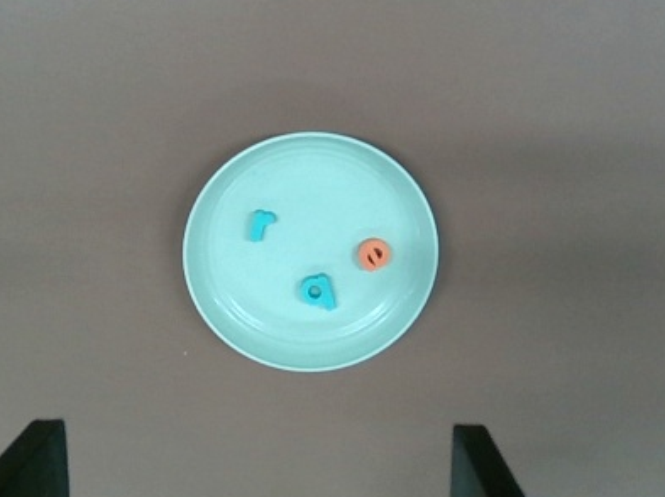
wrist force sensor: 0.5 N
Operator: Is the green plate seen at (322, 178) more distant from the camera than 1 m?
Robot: nope
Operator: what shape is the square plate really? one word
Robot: Round
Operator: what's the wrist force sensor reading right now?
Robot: The wrist force sensor reads 0.5 N.
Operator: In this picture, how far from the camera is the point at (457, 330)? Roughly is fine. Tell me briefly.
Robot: About 0.57 m.
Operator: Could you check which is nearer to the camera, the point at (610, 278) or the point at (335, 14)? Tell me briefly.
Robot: It looks like the point at (335, 14) is nearer.
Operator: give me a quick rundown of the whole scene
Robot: A round, light turquoise plate sits on a plain grey-brown surface. On it are two blue letter-shaped pieces and one small orange piece. Dark gripper fingers show at the bottom edge of the view.
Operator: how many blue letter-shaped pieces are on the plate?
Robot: two blue pieces
